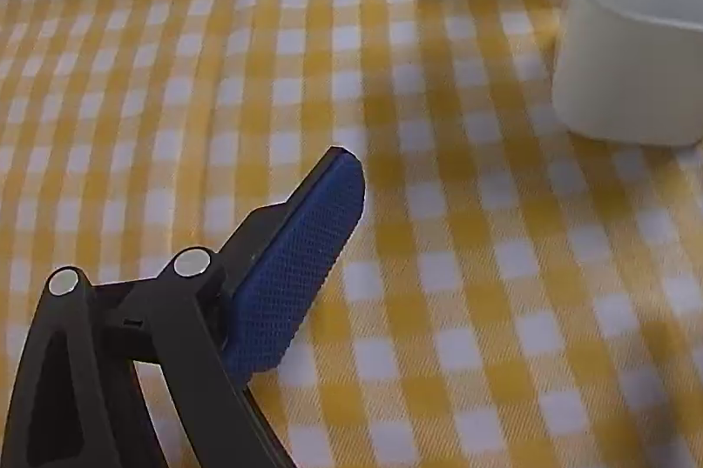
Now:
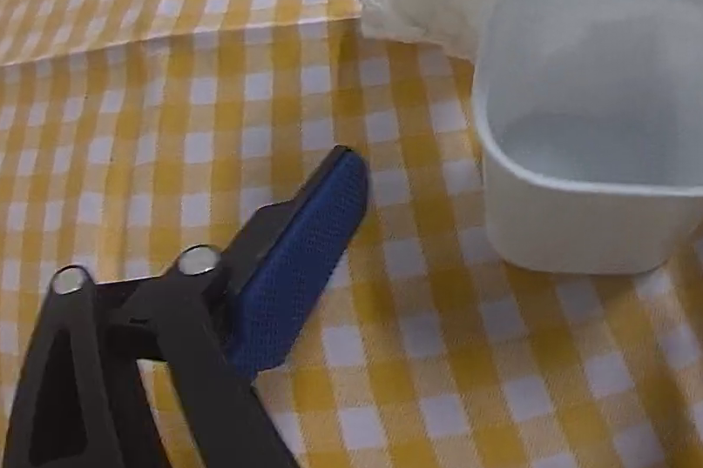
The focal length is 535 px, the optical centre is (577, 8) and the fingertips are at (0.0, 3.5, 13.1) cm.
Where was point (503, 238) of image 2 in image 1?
[569, 110]
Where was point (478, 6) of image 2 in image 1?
out of view
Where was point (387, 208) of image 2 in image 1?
[467, 89]
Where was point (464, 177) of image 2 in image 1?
[532, 68]
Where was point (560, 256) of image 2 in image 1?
[616, 127]
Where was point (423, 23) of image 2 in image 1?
out of view
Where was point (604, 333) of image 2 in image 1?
[652, 193]
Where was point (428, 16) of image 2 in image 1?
out of view
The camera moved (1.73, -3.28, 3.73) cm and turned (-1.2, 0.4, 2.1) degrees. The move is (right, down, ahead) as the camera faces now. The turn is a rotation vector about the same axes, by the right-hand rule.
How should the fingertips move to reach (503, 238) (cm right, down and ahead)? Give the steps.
Same point in image 1: (569, 110)
Lens distortion: too large to triangulate
Depth ≈ 12.4 cm
Right of the camera ≈ -1.8 cm
Down from the camera ≈ 5.8 cm
From the fingertips = (right, down, depth) - fingertips = (-1.8, 5.8, 12.4) - (0.0, 3.5, 13.1) = (-1.8, 2.3, -0.7) cm
Between the fingers? no
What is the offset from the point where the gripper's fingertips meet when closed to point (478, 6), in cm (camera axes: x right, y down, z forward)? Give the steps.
Same point in image 1: out of view, so can't triangulate
Depth ≈ 15.9 cm
Right of the camera = (x - centre x) * depth / focal length = (478 - 577) * 15.9 / 535 = -2.9 cm
Down from the camera = (y - centre y) * depth / focal length = (6 - 8) * 15.9 / 535 = -0.1 cm
From the fingertips = (right, down, depth) - fingertips = (-2.9, -0.1, 15.9) - (0.0, 3.5, 13.1) = (-2.9, -3.6, 2.8) cm
Between the fingers? no
